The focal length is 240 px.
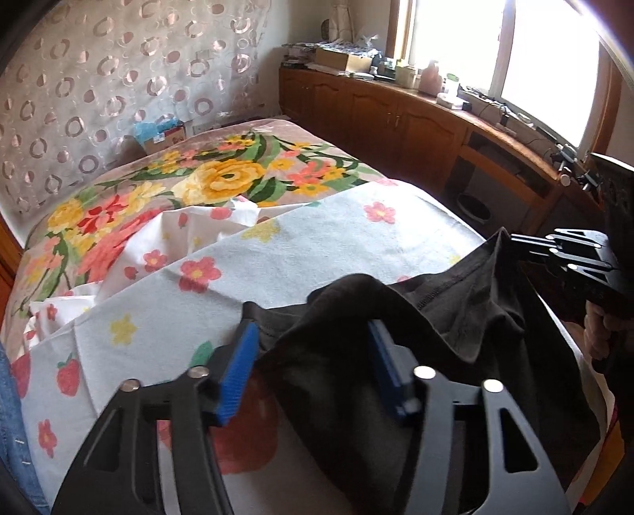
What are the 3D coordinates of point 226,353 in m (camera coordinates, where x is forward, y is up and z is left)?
(0.087, -0.034, 0.033)

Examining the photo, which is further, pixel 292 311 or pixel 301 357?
pixel 292 311

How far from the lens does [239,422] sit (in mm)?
111

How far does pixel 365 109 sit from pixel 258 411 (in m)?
1.45

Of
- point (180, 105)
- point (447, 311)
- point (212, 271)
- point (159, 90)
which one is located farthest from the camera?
point (180, 105)

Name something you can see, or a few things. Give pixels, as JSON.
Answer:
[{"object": "bright window", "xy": [546, 59]}]

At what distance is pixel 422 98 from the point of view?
0.88 metres

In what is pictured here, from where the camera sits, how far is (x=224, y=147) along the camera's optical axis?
2.864 feet

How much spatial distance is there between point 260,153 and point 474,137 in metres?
0.92

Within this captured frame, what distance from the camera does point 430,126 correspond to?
917 millimetres

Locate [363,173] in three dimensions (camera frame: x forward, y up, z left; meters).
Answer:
(0.777, 0.317, -0.178)

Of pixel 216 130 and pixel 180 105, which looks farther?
pixel 180 105

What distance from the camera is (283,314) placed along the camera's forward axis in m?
0.15

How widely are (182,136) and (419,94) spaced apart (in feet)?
4.55

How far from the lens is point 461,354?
12.0cm

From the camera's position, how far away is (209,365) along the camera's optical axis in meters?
0.08

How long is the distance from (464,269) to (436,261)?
0.092 feet

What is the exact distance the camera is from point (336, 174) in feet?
2.53
